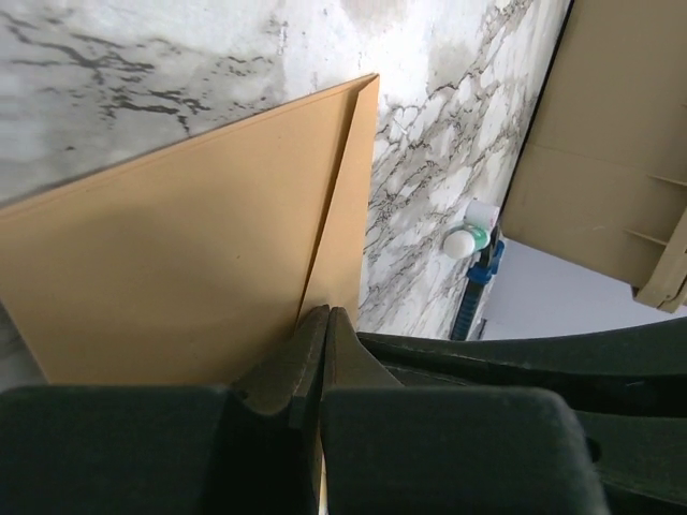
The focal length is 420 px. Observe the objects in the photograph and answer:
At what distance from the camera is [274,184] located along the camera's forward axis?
4.07 inches

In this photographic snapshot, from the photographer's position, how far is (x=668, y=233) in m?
0.39

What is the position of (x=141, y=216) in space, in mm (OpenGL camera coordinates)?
(-36, 8, -74)

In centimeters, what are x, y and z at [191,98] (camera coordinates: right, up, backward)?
(-2.8, 3.0, -7.6)

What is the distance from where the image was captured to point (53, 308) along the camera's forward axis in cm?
6.6

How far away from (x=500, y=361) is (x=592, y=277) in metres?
0.63

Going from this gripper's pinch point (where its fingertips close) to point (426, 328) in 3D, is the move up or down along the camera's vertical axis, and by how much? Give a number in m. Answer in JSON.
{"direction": "down", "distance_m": 0.035}

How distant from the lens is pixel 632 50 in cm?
37.7

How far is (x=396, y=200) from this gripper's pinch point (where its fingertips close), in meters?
0.06

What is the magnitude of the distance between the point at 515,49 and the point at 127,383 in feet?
0.98

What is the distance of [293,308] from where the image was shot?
131 mm

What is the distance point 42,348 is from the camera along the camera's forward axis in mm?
66

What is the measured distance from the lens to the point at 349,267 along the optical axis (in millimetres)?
156

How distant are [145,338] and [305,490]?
43 millimetres

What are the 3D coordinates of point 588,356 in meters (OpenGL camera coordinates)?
(0.075, -0.029, -0.129)

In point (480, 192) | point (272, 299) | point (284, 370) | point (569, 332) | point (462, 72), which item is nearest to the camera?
point (284, 370)

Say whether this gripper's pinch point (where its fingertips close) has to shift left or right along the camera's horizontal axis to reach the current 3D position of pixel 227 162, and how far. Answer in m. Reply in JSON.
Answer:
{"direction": "left", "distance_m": 0.018}

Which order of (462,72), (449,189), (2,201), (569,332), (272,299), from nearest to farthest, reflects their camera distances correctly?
1. (2,201)
2. (272,299)
3. (462,72)
4. (449,189)
5. (569,332)

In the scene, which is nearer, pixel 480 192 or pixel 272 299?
pixel 272 299

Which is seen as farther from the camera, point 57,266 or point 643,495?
point 643,495

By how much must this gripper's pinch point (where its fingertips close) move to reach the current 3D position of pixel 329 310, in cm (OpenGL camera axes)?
(0.1, 0.3, 0.8)

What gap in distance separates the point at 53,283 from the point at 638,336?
0.15m

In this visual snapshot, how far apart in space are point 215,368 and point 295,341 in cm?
2.1

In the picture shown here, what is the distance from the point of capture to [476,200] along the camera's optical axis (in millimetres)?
322

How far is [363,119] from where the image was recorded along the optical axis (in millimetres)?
129

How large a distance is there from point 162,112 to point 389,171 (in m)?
0.11
